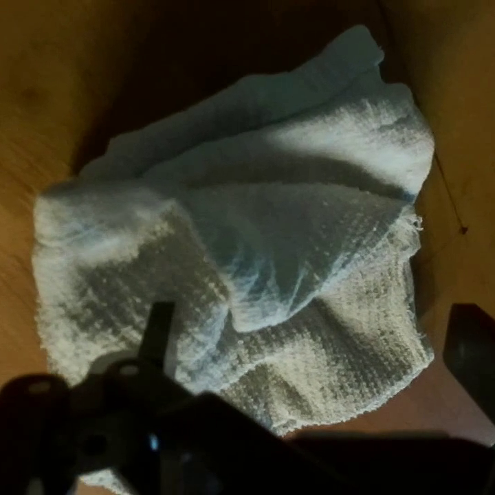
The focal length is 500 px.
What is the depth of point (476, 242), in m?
0.280
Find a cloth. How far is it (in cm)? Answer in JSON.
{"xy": [235, 215], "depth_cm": 15.5}
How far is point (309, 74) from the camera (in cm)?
17.9
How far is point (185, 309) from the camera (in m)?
0.162
